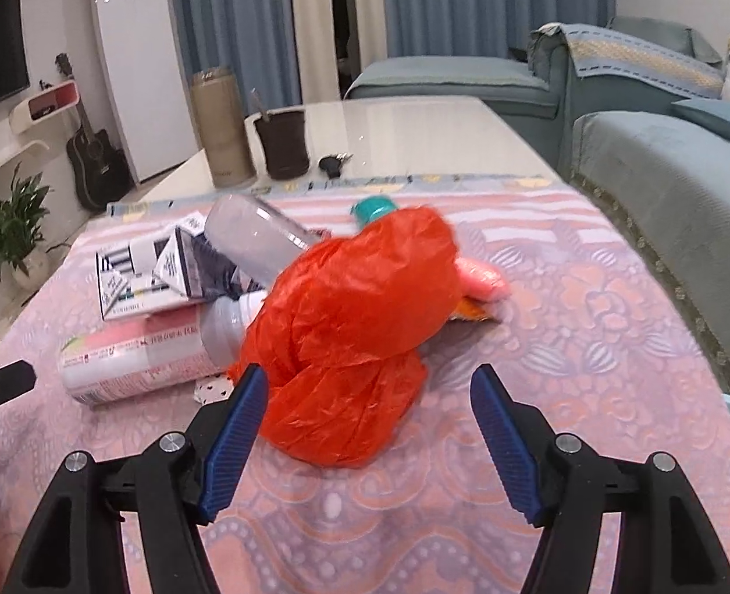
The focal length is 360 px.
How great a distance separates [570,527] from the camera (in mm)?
48

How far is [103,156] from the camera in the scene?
1586mm

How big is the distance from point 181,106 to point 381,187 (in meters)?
1.961

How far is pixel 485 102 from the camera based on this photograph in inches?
39.25

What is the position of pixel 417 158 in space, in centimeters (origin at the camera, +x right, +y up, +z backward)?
(7.8, 20.9, -50.8)

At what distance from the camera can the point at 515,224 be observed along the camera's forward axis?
32.2cm

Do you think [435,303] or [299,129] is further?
[299,129]

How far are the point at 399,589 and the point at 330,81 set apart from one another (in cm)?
228.7

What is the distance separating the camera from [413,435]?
182 millimetres

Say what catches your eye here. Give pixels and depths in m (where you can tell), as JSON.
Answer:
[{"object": "bare table", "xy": [432, 133], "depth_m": 0.607}, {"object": "tan cylinder", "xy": [223, 130], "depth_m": 0.436}, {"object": "sofa", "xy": [694, 208]}, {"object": "dark cup", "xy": [284, 144], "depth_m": 0.462}]

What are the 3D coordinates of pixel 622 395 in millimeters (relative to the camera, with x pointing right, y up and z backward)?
(156, -62, -171)

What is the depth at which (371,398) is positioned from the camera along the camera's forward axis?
16.0 cm

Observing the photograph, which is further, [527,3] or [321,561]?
[527,3]

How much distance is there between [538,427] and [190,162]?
0.778 metres

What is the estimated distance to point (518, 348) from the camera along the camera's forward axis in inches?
8.45

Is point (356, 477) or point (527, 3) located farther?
point (527, 3)

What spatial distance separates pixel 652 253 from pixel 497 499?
2.324 ft

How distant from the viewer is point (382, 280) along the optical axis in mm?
131
